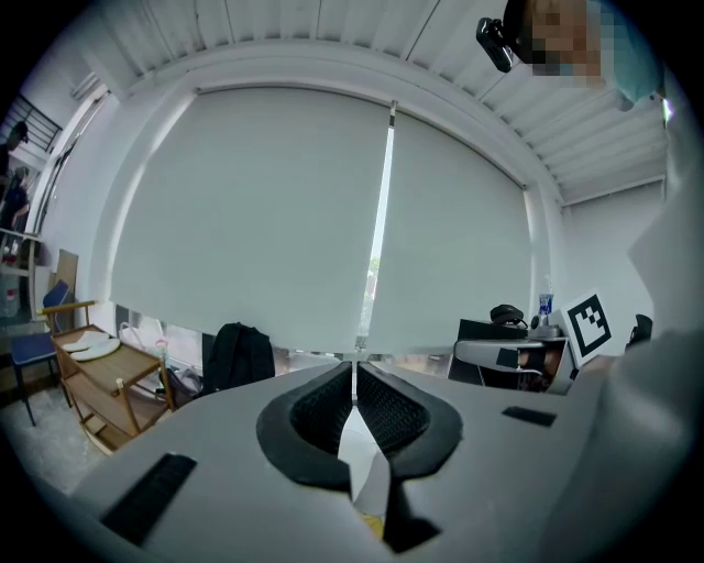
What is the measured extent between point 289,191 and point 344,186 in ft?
0.982

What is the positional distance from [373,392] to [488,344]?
14.7cm

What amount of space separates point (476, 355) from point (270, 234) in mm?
878

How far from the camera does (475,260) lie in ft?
3.355

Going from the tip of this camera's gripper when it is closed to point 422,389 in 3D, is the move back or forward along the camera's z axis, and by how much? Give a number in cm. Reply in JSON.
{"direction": "back", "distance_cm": 4.2}

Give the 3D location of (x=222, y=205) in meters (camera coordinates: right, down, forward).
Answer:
(-0.688, -0.402, 0.695)

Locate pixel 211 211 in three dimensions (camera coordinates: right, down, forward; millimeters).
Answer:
(-748, -368, 680)

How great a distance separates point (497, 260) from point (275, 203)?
5.319 ft

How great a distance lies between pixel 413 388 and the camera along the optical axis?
7.0cm

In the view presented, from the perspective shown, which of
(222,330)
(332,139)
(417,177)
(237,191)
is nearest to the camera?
(222,330)

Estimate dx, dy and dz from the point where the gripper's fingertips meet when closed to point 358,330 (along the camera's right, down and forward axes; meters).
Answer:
(0.018, 0.211, 0.750)

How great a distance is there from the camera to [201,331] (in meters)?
0.658

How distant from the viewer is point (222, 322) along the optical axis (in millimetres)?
692

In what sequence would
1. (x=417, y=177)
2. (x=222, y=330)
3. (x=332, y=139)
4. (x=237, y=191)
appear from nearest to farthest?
(x=222, y=330) → (x=237, y=191) → (x=332, y=139) → (x=417, y=177)

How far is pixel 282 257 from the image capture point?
0.771 metres

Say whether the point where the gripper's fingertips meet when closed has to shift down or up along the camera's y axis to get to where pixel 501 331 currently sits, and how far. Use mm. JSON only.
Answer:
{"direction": "down", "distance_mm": 135}

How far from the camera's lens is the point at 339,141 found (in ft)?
2.753

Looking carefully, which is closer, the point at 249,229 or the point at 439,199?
the point at 249,229

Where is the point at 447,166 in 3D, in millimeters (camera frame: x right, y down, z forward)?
(709, -867, 1006)

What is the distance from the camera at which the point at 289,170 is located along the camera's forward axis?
2.548 ft

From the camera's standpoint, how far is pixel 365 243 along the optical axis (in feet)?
2.835

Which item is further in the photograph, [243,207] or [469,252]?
[469,252]

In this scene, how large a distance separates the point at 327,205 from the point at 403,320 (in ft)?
2.449

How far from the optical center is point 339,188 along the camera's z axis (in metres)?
0.837

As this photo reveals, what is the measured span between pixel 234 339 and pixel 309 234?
0.609 m

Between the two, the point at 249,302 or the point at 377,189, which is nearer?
the point at 249,302

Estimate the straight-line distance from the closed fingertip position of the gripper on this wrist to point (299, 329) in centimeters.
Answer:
75.6
